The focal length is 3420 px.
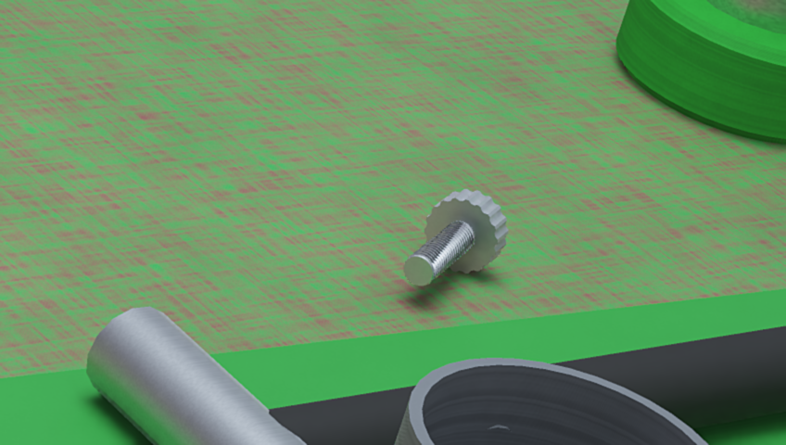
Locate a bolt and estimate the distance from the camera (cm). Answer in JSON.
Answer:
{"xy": [458, 237], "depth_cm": 102.2}

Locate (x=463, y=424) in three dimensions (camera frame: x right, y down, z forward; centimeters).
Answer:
(1.6, 4.5, 76.8)

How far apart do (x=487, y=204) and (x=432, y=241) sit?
2.6 centimetres

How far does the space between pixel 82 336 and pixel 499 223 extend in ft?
0.499

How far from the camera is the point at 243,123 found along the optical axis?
3.575 feet

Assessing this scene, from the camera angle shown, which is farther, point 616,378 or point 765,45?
point 765,45

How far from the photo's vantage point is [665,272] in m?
1.081

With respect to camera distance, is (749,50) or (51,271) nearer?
(51,271)

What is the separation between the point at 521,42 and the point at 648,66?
0.155 ft

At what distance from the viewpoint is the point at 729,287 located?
3.556 ft

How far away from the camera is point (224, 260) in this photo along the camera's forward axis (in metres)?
1.003

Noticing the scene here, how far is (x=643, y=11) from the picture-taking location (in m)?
1.203

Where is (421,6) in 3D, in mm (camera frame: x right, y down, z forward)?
(10, -77, 1219)

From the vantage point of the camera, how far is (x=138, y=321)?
2.953ft

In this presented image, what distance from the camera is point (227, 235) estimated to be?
101.8 centimetres

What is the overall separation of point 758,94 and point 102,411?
1.172ft

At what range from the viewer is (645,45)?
1201mm

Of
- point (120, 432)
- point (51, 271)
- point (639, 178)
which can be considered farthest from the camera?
point (639, 178)
